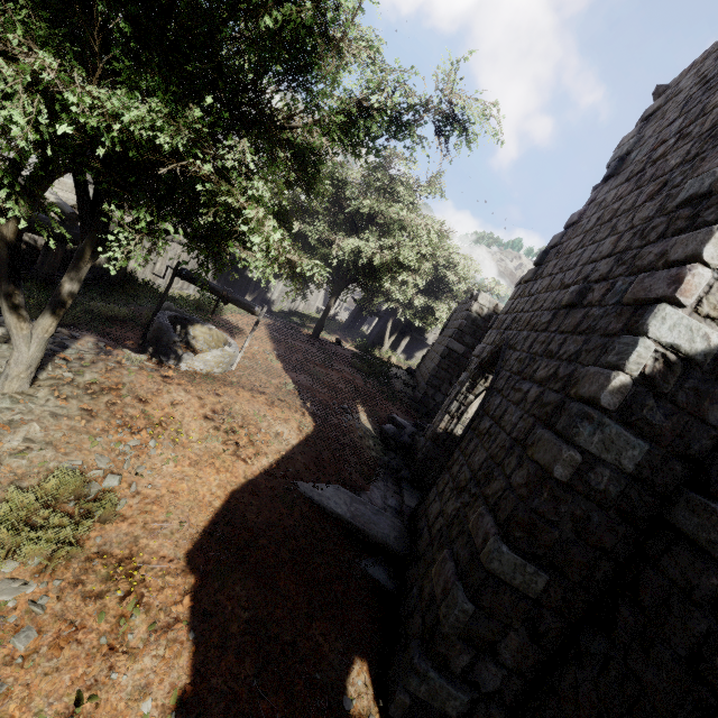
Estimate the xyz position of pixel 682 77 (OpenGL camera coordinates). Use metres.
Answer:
(5.65, 4.90, -6.26)

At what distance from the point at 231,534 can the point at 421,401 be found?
10596 millimetres

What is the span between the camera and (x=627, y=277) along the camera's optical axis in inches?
173

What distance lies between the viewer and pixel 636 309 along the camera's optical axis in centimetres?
387

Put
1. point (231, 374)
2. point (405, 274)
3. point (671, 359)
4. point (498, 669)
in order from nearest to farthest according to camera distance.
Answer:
point (671, 359)
point (498, 669)
point (231, 374)
point (405, 274)

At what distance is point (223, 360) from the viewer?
326 inches

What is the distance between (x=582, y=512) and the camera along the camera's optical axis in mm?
3705

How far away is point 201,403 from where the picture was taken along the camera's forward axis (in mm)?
6598

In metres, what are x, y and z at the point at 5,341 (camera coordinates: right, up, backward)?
(-5.70, 0.28, -5.78)

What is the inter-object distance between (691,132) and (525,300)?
3.55m

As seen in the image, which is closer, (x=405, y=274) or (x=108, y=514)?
(x=108, y=514)

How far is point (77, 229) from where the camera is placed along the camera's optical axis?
34.0 ft

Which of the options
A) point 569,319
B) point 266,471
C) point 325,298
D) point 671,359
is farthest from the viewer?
point 325,298

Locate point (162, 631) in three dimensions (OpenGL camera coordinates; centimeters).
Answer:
(-197, -272, -359)

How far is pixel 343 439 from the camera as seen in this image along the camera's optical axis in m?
8.51

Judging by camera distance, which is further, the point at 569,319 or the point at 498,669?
the point at 569,319

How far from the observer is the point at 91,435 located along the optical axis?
496 cm

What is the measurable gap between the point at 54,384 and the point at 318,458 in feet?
14.7

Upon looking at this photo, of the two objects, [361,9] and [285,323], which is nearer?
[361,9]

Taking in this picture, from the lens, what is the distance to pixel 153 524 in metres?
4.42

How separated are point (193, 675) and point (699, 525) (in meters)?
4.90

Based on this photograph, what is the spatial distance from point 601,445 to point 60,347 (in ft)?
27.0

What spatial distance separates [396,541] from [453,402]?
3.64 m
